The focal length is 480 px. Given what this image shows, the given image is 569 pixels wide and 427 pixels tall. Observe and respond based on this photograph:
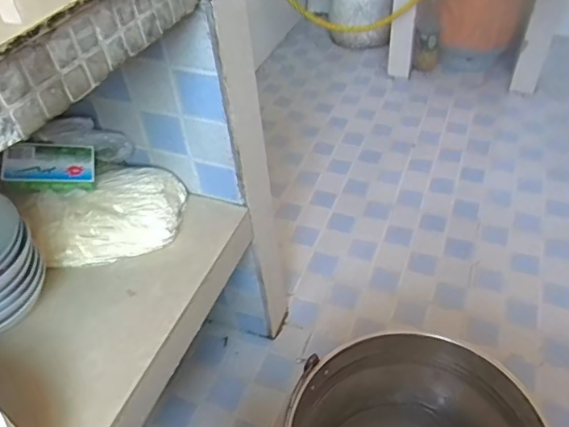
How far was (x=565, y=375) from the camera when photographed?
0.926 meters

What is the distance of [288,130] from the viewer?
1.516m

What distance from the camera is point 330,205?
1.323m

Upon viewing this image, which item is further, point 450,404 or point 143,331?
point 450,404

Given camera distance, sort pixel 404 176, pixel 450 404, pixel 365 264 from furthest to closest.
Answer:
pixel 404 176 > pixel 365 264 > pixel 450 404

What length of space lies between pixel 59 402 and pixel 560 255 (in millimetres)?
1084

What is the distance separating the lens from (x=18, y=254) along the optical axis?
55.9cm

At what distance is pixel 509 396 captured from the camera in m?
0.633

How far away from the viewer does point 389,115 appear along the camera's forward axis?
5.206 feet

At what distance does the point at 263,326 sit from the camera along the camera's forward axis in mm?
999

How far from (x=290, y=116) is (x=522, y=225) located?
2.733ft

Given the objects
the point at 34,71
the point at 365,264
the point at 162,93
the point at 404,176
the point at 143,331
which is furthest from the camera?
the point at 404,176

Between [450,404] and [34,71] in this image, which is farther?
[450,404]

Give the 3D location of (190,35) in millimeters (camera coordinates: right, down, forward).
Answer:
(-113, -213, 590)

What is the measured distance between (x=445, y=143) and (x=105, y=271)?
110.9 centimetres

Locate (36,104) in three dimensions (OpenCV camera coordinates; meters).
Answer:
(-0.185, -0.081, 0.367)

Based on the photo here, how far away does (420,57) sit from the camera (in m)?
1.727

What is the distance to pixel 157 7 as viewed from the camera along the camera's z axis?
1.558 feet

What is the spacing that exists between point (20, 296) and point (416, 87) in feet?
4.863

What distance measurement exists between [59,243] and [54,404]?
0.733ft

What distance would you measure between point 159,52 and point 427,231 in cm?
82.3

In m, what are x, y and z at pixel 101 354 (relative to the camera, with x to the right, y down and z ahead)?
(-0.219, 0.170, 0.580)
